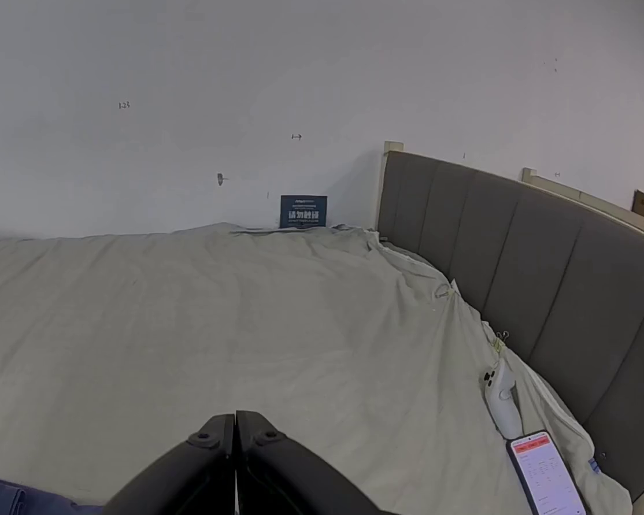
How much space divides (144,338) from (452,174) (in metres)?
0.776

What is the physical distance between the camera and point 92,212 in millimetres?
1006

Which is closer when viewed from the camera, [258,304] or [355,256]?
[258,304]

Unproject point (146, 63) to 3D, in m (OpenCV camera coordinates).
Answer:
(-0.556, -0.682, 0.887)

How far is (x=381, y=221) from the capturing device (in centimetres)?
116.2

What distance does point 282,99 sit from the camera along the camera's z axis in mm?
1070

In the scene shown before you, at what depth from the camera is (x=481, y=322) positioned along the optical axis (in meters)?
0.604

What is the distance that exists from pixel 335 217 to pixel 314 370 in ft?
2.811

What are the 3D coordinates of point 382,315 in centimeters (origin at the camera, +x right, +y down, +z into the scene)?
(12.2, 11.3, 64.7)

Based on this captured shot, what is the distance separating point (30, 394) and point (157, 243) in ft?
2.207

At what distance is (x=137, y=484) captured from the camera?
5.3cm

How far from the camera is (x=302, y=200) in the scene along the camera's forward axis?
1.225 meters

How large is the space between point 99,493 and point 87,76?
4.030 ft

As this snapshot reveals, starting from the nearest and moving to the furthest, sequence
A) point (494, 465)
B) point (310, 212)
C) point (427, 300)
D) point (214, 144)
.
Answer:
point (494, 465), point (427, 300), point (214, 144), point (310, 212)

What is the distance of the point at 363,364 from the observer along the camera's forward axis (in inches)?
20.42

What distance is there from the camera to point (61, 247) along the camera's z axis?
0.831 meters

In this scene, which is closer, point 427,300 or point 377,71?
point 427,300

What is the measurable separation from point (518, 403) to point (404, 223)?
0.659 metres

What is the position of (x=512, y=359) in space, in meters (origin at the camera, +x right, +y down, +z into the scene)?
(0.343, 0.167, 0.509)

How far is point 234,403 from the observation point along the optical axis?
414mm

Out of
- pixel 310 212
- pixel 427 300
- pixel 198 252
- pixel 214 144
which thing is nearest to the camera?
pixel 427 300

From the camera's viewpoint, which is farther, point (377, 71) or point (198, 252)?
point (377, 71)

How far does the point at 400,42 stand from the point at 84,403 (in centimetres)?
143.7
